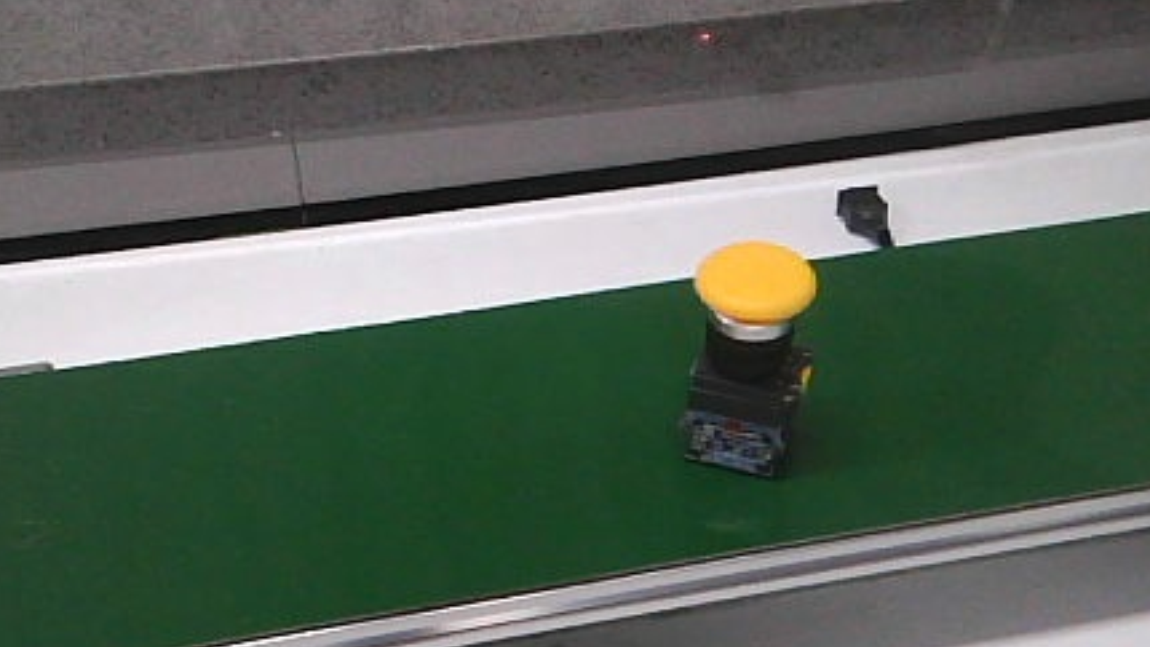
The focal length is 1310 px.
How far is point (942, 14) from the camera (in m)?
0.669
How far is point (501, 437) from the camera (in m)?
0.470
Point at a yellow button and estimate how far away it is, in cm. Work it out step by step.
Pixel: (758, 282)
Opposite edges: (696, 282), (817, 282)
Size in the image = 817 - 696 = 121 px
Real size ~ 3.8 cm
Depth = focal length * real size / size in the image = 1310 * 3.8 / 121 = 41.1 cm
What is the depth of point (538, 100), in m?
0.663
